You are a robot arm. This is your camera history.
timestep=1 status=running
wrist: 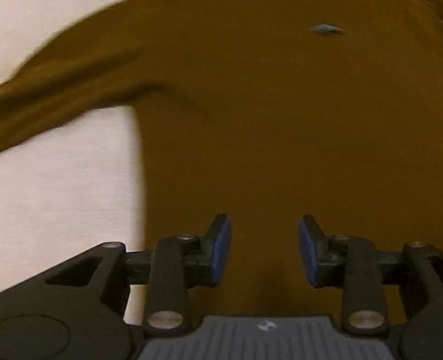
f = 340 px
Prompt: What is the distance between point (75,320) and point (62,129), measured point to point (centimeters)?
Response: Straight line: 28.5 cm.

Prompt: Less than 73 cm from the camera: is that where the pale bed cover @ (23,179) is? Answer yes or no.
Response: yes

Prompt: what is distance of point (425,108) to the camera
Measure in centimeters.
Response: It's roughly 29.2 cm from the lens.

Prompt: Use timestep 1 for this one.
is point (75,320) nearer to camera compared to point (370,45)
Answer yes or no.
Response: yes

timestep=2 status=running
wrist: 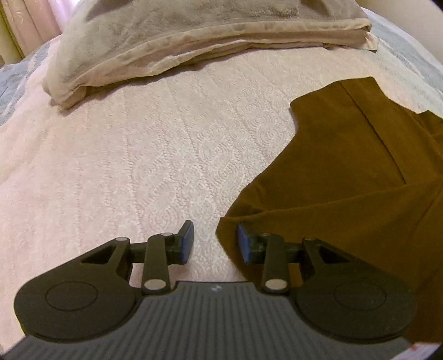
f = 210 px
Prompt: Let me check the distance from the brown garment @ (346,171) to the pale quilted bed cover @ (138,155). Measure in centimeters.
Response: Around 22.0 cm, point to point.

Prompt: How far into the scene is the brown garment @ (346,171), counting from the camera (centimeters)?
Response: It's about 18.1 cm away.

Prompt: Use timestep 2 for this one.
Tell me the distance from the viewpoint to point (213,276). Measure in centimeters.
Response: It's about 14.9 cm away.

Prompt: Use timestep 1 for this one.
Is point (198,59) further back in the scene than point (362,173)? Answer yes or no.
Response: yes

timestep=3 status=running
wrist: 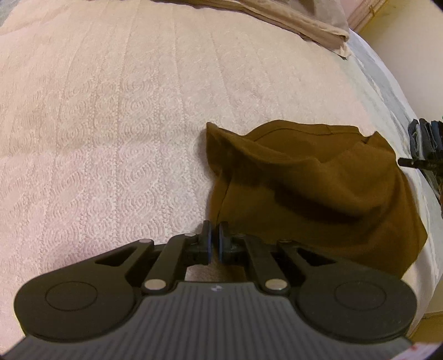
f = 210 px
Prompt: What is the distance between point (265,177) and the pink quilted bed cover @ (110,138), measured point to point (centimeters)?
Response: It comes to 13.6 cm.

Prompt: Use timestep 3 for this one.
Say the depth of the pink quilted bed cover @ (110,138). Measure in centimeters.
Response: It's roughly 15.7 cm from the lens.

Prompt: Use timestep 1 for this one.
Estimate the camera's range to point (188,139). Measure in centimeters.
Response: Maybe 29.7 cm.

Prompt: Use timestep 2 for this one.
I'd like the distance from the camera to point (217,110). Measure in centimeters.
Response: It's about 23.8 cm away.

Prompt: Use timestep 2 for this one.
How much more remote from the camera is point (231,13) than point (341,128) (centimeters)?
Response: Something like 3.7 cm.

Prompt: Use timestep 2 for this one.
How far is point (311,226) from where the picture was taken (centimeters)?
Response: That's 15.9 cm.

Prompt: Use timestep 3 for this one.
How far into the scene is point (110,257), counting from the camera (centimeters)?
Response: The depth is 7.6 cm.

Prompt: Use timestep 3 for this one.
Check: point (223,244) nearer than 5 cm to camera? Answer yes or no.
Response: no

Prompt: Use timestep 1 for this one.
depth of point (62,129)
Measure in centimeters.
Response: Point (62,129) sits about 30.9 cm away.

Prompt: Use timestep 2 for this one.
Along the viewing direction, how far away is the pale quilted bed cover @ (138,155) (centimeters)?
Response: It's 21.4 cm away.

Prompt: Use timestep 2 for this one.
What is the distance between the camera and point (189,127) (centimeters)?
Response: Somewhere near 22.8 cm.

